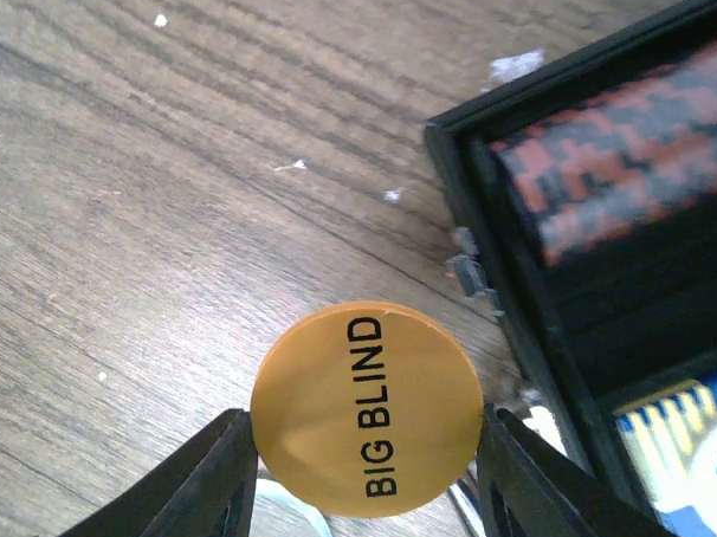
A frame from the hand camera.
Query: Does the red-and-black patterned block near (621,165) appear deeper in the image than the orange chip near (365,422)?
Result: Yes.
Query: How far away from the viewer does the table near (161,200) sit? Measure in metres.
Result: About 0.164 m.
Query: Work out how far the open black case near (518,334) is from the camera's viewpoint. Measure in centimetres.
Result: About 13.0 cm.
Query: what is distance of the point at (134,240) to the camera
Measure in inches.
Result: About 6.5 in.
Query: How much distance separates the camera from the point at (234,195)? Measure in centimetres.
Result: About 16.3 cm.
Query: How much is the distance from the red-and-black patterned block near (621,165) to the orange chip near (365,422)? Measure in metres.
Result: About 0.087 m.
